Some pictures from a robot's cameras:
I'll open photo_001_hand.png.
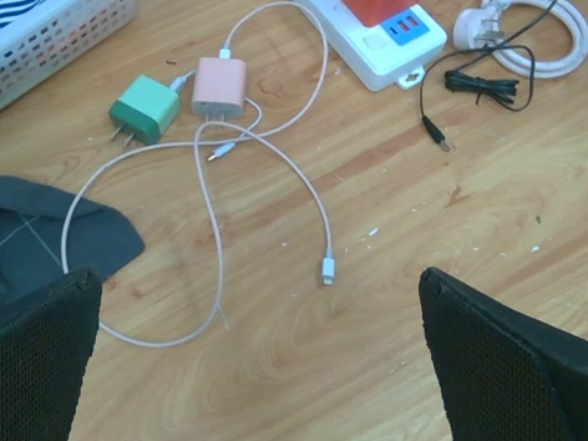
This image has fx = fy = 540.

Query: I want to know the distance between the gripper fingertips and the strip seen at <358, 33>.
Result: roughly 35.8 centimeters
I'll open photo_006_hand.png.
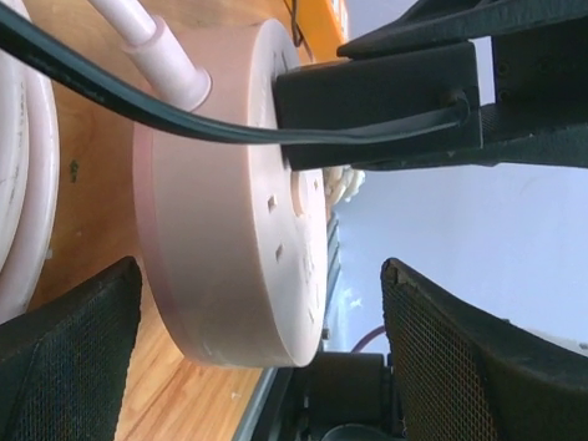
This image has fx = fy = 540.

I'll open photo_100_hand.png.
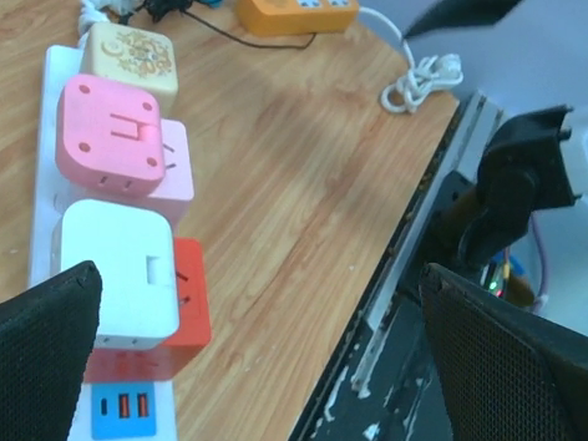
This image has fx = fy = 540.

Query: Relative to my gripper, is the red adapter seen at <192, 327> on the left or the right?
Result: left
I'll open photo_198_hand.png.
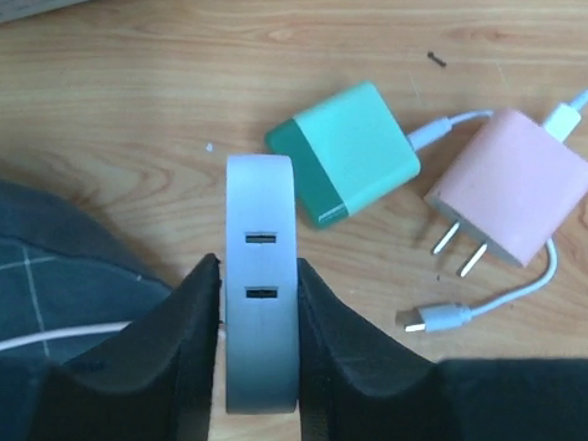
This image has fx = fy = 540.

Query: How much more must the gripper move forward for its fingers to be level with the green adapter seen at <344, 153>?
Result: roughly 5.5 centimeters
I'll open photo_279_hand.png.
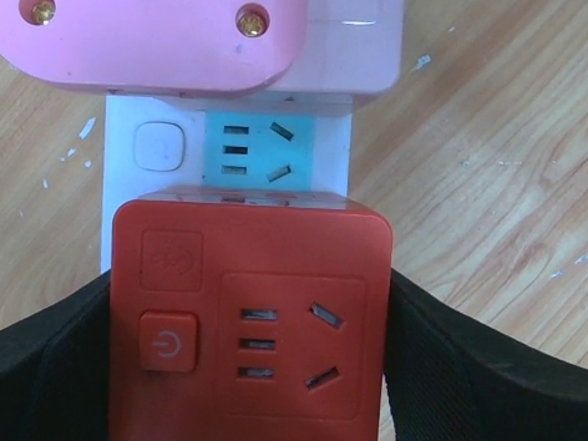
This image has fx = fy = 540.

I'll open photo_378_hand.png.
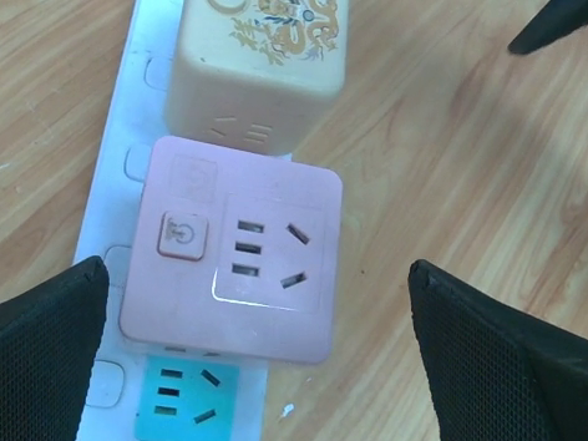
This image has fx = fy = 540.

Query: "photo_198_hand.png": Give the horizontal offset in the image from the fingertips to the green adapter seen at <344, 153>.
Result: right by 3.0 centimeters
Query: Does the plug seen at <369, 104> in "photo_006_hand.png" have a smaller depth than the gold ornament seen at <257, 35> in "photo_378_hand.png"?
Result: yes
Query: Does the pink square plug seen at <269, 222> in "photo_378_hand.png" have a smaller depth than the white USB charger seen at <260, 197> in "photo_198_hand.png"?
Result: no
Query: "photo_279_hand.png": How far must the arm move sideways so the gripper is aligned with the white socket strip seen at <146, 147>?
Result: left by 3.5 centimeters
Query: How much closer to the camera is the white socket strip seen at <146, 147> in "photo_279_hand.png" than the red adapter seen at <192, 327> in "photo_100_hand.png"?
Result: 9.3 centimeters
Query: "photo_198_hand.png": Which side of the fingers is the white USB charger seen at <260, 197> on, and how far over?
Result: right by 0.1 centimeters
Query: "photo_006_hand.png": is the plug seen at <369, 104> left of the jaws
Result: no
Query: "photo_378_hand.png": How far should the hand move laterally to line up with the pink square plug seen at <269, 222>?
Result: right by 0.4 centimeters
